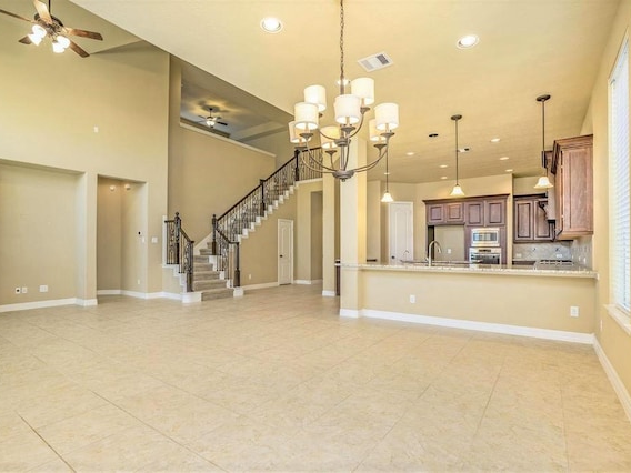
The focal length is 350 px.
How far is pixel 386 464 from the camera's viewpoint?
1.92 meters

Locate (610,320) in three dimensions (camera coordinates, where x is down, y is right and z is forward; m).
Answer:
(0.78, 2.75, 3.35)

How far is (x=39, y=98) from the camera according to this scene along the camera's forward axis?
240 inches

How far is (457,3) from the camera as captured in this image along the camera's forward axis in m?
2.73

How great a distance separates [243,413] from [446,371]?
198 centimetres

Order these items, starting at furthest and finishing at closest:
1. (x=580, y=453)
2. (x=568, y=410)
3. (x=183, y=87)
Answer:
(x=183, y=87) > (x=568, y=410) > (x=580, y=453)

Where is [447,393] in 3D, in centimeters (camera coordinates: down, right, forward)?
(128, 106, 286)

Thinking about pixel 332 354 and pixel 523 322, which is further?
pixel 523 322

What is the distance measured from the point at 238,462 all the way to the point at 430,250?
8.70 m

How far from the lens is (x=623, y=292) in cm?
311

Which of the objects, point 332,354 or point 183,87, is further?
point 183,87

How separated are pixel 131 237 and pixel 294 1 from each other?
7113 mm

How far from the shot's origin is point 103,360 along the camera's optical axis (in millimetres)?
3561

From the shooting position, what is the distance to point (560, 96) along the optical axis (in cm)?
447

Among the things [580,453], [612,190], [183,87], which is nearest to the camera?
[580,453]

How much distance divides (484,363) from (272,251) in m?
7.58

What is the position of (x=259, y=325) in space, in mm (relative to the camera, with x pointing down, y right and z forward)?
(1348, -853, 5224)

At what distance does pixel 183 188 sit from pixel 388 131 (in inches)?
278

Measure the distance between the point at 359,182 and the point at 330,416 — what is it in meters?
4.19

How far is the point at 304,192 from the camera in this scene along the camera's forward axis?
36.7 ft

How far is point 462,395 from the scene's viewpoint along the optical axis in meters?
2.83

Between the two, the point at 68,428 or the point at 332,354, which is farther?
the point at 332,354

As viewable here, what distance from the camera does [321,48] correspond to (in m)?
3.33
